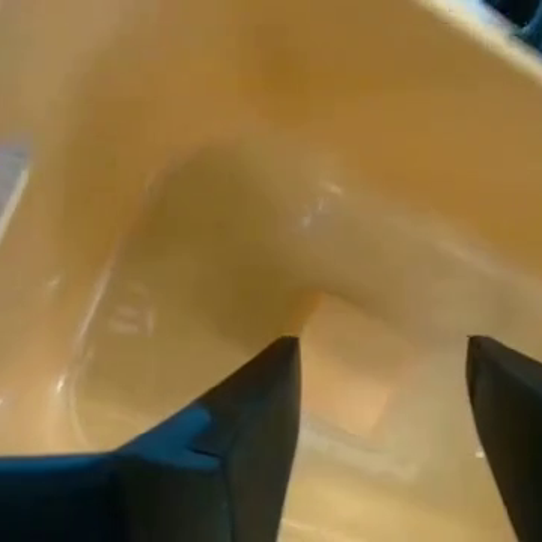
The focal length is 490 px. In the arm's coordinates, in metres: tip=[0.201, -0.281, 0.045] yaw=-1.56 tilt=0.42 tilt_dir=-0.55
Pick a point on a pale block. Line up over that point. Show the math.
Pale block: pixel (350, 383)
Where the gripper would land: (342, 329)
Gap right in the picture ≈ 0.003 m
Gap up in the picture ≈ -0.018 m
Picture right, in the arm's axes = (cos(yaw), sin(yaw)) = (cos(-1.56), sin(-1.56)) = (0.011, -1.000)
Picture up, in the arm's axes = (-sin(yaw), cos(yaw)) = (1.000, 0.011)
Move = gap right × picture right + gap up × picture up = 0.003 × (0.011, -1.000) + (-0.018) × (1.000, 0.011) = (-0.018, -0.003) m
Goal = tip + move = (0.201, -0.281) + (-0.018, -0.003) = (0.183, -0.284) m
Distance to move = √((-0.018)² + (-0.003)²) = 0.018 m
Already lined up (within 0.02 m)? 0.018 < 0.02, so yes
